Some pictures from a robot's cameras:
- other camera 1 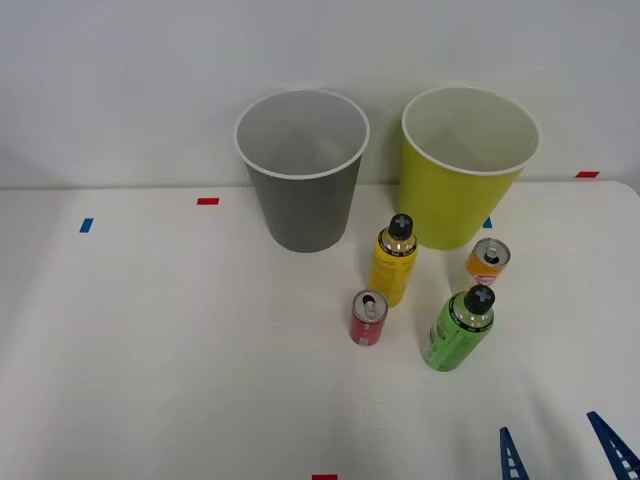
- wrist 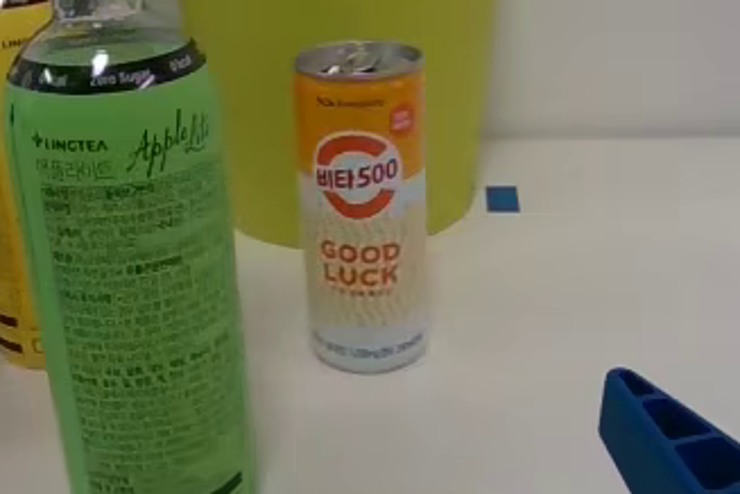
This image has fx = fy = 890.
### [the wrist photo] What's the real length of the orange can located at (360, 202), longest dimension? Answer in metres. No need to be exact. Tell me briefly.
Approximately 0.14 m.

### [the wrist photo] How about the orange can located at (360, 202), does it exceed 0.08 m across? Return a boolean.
False

